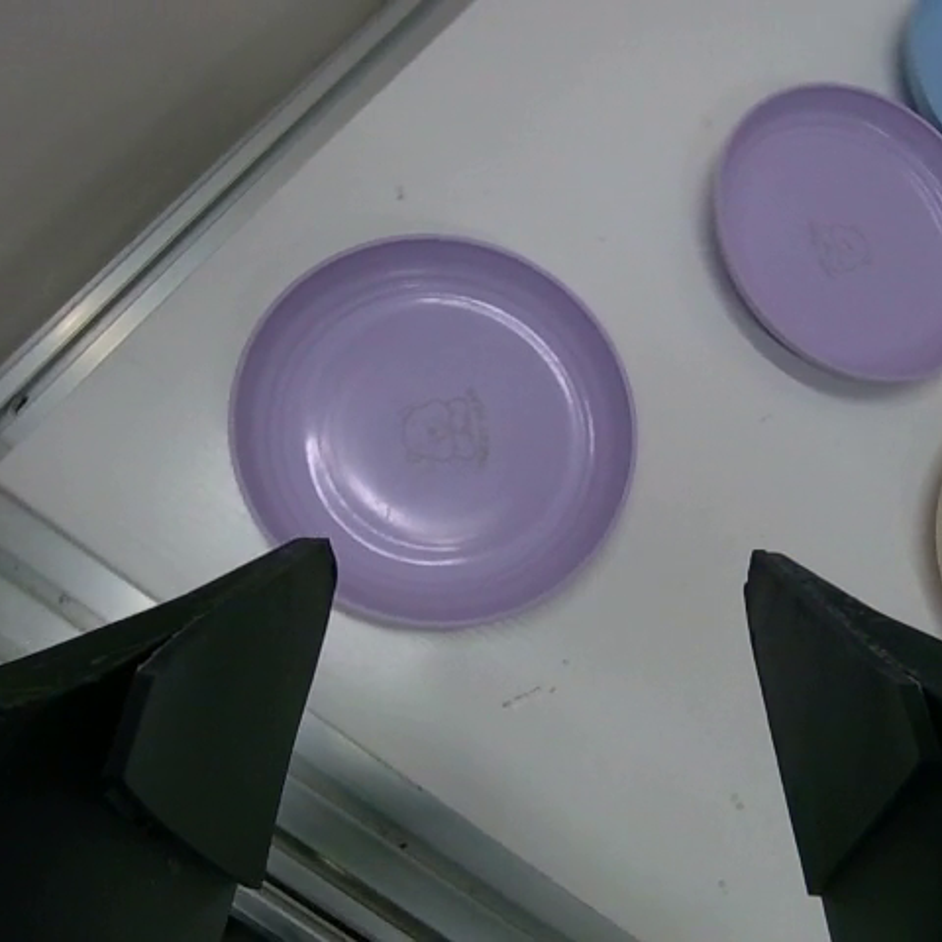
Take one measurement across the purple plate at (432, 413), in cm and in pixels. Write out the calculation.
True span ≈ 19.7 cm
Edges: (290, 289), (577, 568)
Span in pixels = √((577 - 290)² + (568 - 289)²) = 400 px
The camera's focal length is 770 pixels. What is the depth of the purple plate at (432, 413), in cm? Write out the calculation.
Depth = focal length × true span / span in pixels = 770 × 19.7 / 400 = 37.9 cm
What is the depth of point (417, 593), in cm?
37.7
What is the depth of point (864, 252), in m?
0.489
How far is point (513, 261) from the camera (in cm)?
40.7
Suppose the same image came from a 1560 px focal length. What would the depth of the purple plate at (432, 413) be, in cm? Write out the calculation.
Depth = focal length × true span / span in pixels = 1560 × 19.7 / 400 = 76.8 cm
